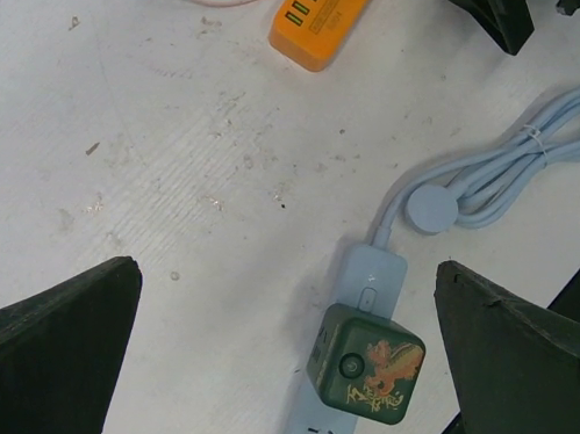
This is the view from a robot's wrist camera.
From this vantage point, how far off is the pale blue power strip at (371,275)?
362 mm
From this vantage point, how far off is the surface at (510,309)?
99 mm
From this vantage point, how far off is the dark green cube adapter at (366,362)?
302 mm
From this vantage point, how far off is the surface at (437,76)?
396 mm
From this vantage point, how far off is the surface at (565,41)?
409 mm
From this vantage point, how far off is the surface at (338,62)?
388 mm
